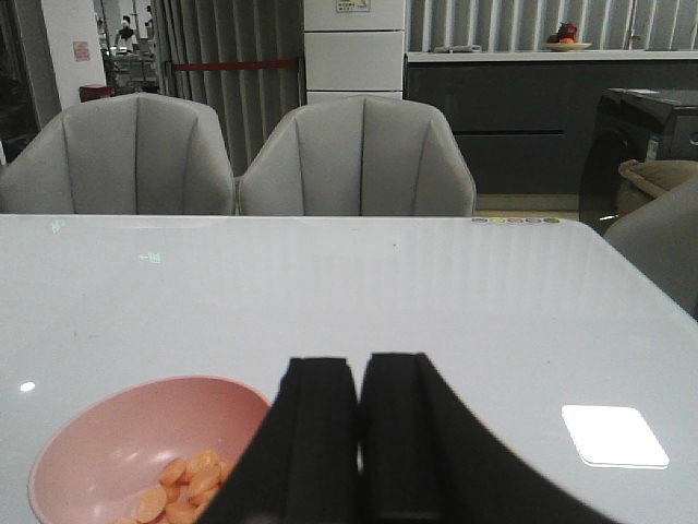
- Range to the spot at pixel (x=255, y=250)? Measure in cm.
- 75.5 cm, roughly.
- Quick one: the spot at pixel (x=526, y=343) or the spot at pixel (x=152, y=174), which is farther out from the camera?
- The spot at pixel (x=152, y=174) lies farther out.
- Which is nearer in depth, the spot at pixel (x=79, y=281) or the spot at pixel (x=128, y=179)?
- The spot at pixel (x=79, y=281) is closest.
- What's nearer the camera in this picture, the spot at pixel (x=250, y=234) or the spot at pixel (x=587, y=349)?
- The spot at pixel (x=587, y=349), it seems.
